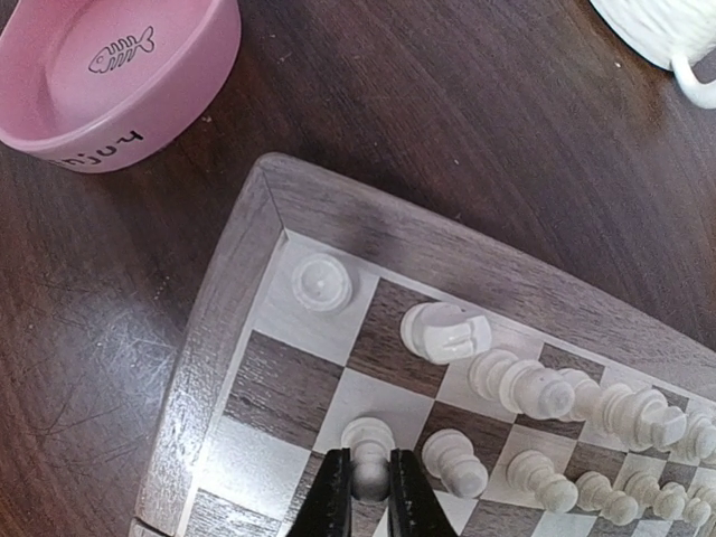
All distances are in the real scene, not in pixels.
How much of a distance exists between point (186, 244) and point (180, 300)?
22 millimetres

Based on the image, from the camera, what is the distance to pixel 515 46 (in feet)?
0.513

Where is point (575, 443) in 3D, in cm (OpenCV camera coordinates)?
(7.9, 6.6, 11.6)

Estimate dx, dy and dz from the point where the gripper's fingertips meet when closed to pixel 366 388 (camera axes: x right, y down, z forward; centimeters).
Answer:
(-0.1, -1.7, 2.1)

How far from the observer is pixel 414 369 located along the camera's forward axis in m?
0.115

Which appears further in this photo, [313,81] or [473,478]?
[313,81]

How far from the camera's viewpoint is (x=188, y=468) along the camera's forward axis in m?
0.106

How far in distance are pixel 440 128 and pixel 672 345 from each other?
138 millimetres

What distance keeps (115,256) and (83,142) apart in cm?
5.1

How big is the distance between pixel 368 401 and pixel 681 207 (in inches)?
7.59

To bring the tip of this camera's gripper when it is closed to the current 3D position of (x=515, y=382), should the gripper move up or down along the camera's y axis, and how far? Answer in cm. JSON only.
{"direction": "up", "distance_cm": 2.4}

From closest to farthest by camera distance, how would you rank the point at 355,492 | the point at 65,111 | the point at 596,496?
the point at 355,492
the point at 596,496
the point at 65,111

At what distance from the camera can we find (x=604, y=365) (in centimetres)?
11.9

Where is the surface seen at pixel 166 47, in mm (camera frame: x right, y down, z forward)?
(-88, -97, 135)

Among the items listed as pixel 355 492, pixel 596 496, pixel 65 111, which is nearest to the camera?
pixel 355 492

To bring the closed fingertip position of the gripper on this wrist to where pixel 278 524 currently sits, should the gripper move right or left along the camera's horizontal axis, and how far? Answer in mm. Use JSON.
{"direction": "left", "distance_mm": 31}

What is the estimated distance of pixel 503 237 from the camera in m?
0.146

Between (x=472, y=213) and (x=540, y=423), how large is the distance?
0.084 m

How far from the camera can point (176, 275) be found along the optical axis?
0.448 ft

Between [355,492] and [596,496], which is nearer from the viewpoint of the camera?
[355,492]

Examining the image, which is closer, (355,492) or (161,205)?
(355,492)

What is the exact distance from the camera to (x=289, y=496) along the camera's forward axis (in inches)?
4.23

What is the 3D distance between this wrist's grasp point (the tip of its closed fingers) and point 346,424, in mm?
21

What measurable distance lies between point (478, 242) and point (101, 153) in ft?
0.467

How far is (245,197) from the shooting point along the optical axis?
116 mm

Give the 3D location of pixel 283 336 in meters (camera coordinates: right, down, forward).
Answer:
(-0.024, 0.022, 0.113)

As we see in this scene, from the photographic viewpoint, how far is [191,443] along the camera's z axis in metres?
0.107
